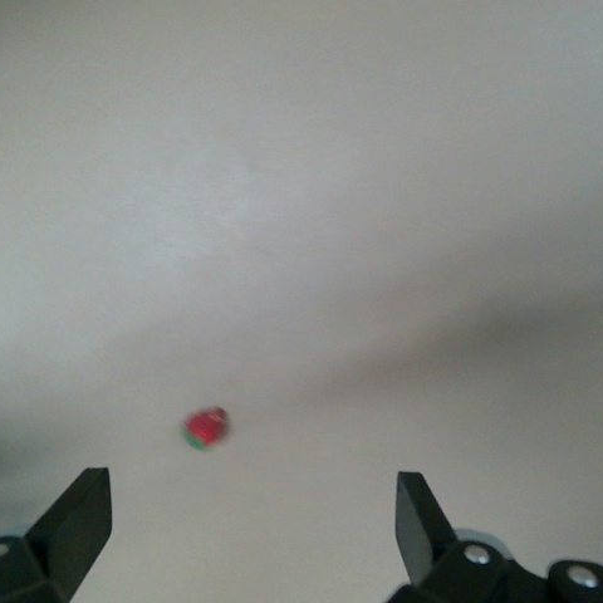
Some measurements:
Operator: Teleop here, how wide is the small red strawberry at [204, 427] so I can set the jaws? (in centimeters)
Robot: About 4.3 centimeters
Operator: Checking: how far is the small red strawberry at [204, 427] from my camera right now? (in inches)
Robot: About 16.9 inches
